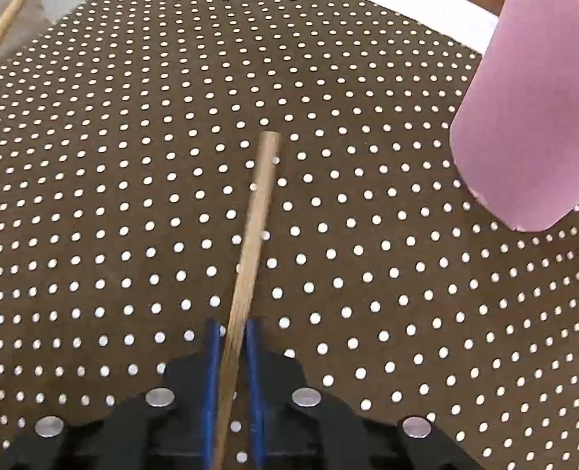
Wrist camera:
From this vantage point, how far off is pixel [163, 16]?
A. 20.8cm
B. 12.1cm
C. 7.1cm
A
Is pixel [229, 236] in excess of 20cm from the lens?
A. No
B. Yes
A
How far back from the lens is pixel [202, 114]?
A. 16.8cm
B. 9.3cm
A
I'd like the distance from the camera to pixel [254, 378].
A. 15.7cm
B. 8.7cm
B
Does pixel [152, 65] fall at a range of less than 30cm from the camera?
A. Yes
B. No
A
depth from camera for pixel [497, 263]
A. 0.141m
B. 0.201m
A
